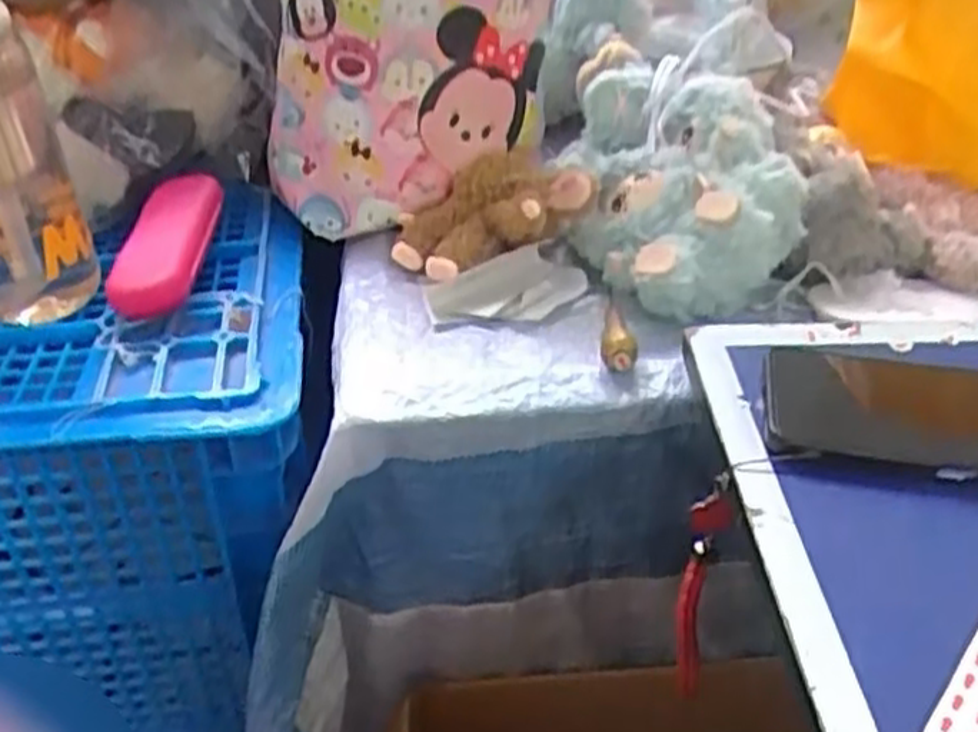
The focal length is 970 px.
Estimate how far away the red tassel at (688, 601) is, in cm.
51.4
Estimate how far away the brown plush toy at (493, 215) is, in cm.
65.4
